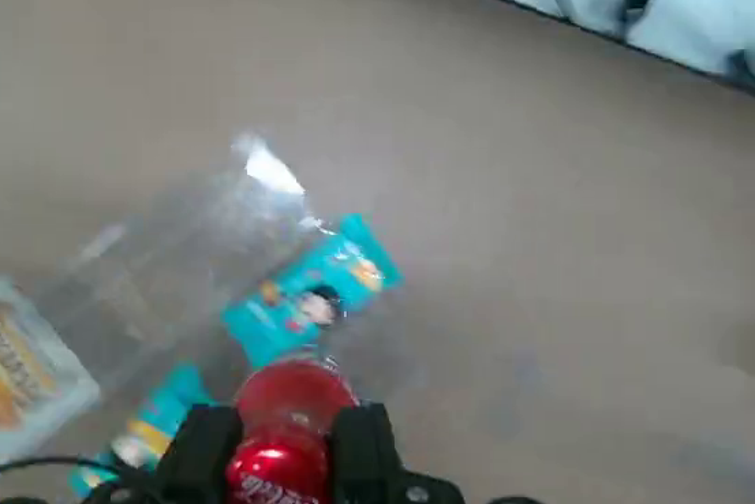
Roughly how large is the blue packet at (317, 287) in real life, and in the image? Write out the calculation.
Actual size: about 12.0 cm
Edge pixels: (239, 343), (379, 244)
Size in the image = sqrt((379 - 239)^2 + (343 - 244)^2) = 171 px
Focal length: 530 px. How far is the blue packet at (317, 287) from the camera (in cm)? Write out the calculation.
Distance from the camera = focal length * actual size / size in the image = 530 * 12.0 / 171 = 37.2 cm
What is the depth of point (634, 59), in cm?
47.1
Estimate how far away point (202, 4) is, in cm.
47.3
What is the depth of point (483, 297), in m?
0.49
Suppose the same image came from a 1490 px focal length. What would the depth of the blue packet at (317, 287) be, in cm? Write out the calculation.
Distance from the camera = focal length * actual size / size in the image = 1490 * 12.0 / 171 = 104.6 cm
